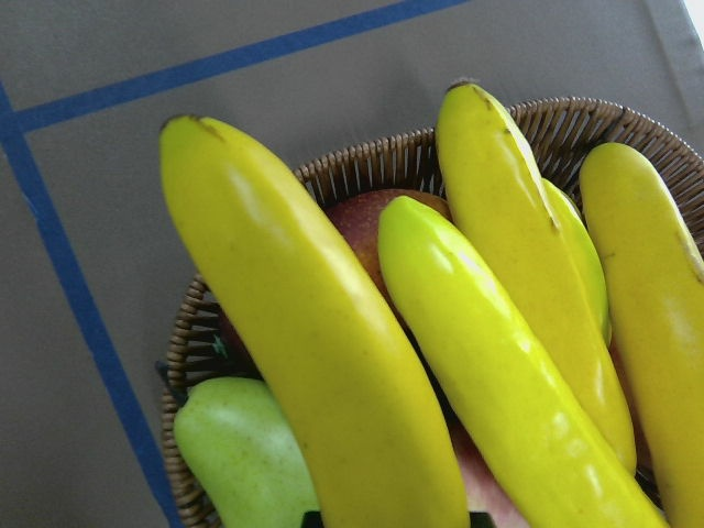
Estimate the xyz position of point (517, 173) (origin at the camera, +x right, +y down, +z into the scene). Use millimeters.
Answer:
(62, -34, 191)

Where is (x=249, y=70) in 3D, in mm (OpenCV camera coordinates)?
(-53, -98, 261)

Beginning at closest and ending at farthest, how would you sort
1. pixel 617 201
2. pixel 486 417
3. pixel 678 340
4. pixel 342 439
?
pixel 342 439 → pixel 486 417 → pixel 678 340 → pixel 617 201

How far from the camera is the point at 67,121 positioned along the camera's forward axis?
0.238 m

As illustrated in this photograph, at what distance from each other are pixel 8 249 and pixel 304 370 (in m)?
0.180

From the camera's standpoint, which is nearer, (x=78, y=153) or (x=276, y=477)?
(x=276, y=477)

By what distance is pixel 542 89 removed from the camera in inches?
11.97

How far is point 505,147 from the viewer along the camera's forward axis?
0.638 feet

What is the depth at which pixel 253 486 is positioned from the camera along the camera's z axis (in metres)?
0.177

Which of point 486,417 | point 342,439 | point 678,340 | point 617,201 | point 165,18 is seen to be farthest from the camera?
point 165,18

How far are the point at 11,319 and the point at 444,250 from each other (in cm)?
19.3

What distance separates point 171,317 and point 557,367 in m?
0.171

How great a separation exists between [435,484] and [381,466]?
0.014 meters

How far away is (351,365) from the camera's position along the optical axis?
121 millimetres

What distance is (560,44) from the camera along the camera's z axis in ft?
1.015

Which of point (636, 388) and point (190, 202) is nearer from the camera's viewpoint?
point (190, 202)

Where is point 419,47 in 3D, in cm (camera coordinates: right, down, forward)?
(3.8, -12.1, 28.6)

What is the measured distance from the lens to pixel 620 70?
319mm

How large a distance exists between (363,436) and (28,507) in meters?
0.190

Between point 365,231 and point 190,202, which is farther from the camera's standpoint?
point 365,231

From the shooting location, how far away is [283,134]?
0.862 ft

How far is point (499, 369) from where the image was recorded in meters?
0.162

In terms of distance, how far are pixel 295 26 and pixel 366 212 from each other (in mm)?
125
